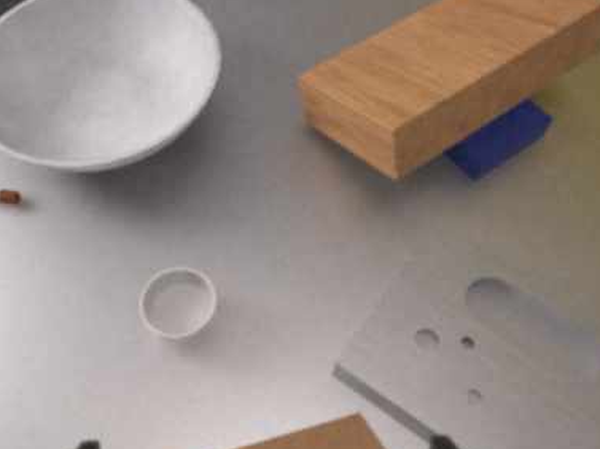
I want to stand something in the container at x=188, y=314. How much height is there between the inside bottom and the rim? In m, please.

0.015 metres

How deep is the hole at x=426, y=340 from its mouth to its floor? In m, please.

0.005 metres

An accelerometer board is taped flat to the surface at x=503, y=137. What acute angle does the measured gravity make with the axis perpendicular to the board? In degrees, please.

1 degree

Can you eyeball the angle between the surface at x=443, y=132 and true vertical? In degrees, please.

18 degrees

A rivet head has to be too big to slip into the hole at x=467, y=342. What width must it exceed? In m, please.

0.006 metres

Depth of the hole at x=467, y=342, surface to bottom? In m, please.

0.007 metres

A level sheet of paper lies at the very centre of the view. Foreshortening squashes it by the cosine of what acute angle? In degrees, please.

32 degrees

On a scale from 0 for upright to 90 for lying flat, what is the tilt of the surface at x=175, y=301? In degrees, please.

90 degrees

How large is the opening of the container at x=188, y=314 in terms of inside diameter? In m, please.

0.036 metres

